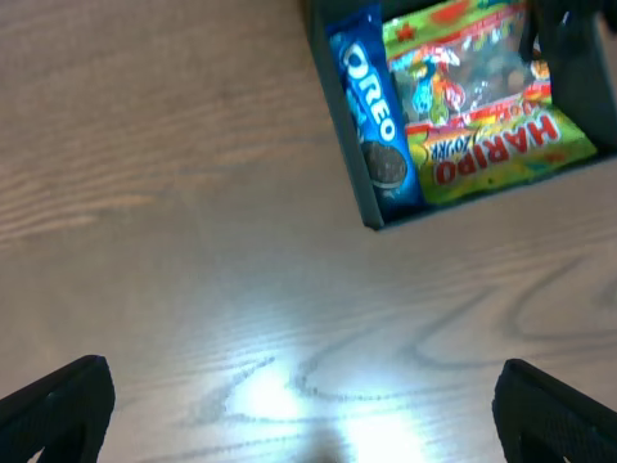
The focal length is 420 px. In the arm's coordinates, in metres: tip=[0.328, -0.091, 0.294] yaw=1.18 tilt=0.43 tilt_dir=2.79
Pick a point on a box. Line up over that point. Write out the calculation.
Box: pixel (581, 84)
Where the gripper would land: (304, 258)
Gap right in the image ≈ 0.218 m
Gap up in the image ≈ 0.147 m
Image right, in the arm's axes = (cos(yaw), sin(yaw)) = (cos(1.18), sin(1.18)) = (0.381, 0.925)
Image up, in the arm's axes = (-sin(yaw), cos(yaw)) = (-0.925, 0.381)
Move = gap right × image right + gap up × image up = 0.218 × (0.381, 0.925) + 0.147 × (-0.925, 0.381) = (-0.053, 0.258) m
Goal = tip + move = (0.328, -0.091) + (-0.053, 0.258) = (0.275, 0.167) m
Distance to move = √((-0.053)² + 0.258²) = 0.263 m
Lined up to begin with (within 0.02 m)? 0.263 ≥ 0.02, so no
